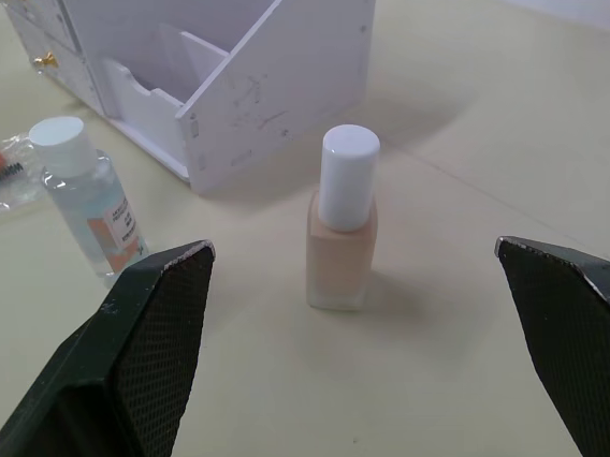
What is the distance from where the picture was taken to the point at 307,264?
0.218 m

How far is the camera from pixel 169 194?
0.309 m

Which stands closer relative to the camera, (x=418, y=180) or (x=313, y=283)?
(x=313, y=283)

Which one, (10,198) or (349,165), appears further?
(10,198)

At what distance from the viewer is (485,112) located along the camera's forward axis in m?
0.372

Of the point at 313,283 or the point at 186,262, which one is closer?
the point at 186,262

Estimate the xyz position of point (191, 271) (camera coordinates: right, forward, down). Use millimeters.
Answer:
(-23, 87, 9)

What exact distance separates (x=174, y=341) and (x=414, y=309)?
0.182m

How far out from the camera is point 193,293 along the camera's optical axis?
8.8cm

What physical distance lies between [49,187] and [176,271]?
150 millimetres

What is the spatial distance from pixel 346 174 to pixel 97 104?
0.259 m

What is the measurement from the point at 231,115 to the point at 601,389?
0.256 meters

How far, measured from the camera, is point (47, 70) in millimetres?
391

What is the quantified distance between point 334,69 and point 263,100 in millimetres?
76

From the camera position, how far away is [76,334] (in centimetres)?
6.5

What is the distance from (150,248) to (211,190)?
61mm

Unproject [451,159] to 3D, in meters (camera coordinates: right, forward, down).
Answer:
(0.116, 0.329, -0.055)

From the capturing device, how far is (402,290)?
9.58 inches

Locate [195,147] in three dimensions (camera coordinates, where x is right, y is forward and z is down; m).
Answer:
(-0.070, 0.273, -0.052)

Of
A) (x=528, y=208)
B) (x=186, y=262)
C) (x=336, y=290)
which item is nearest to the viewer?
(x=186, y=262)

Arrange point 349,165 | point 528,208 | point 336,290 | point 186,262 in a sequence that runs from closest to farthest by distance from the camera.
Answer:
point 186,262, point 349,165, point 336,290, point 528,208

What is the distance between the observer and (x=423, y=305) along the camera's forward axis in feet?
0.772

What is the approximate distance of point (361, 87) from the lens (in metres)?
0.375
